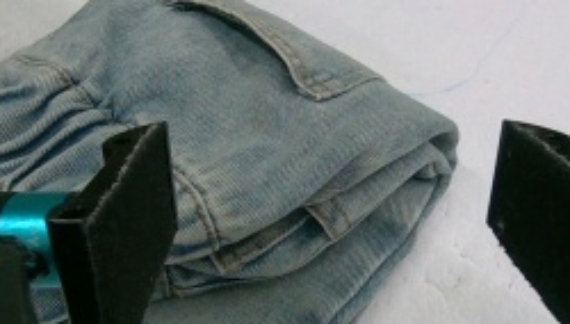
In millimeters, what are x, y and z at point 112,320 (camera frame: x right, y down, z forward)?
(-28, 26, 79)

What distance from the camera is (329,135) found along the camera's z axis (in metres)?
0.177

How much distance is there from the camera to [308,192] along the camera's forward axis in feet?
0.537

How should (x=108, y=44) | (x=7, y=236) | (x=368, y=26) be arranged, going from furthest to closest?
(x=368, y=26)
(x=108, y=44)
(x=7, y=236)

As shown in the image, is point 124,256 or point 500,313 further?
point 500,313

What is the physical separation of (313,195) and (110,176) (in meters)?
0.093

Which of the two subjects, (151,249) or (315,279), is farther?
(315,279)

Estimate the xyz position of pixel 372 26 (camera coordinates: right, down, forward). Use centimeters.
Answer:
(5.3, -8.1, 29.9)

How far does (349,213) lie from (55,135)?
10.9 centimetres

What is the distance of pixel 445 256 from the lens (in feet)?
0.651

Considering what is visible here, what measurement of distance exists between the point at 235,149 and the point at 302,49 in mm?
63

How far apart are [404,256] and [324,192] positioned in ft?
0.175

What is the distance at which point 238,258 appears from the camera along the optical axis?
0.170 m

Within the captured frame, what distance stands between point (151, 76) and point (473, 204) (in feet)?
0.476

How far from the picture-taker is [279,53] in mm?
204

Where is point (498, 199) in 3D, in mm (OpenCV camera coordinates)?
(51, 9, 116)

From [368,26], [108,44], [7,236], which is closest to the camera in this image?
[7,236]

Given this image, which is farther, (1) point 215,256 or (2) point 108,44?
(2) point 108,44

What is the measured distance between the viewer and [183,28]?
215 millimetres

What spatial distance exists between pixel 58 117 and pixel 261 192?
8.4cm

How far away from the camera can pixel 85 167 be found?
6.80 inches

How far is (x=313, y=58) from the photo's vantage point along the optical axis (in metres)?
0.208

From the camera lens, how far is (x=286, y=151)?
0.565 feet
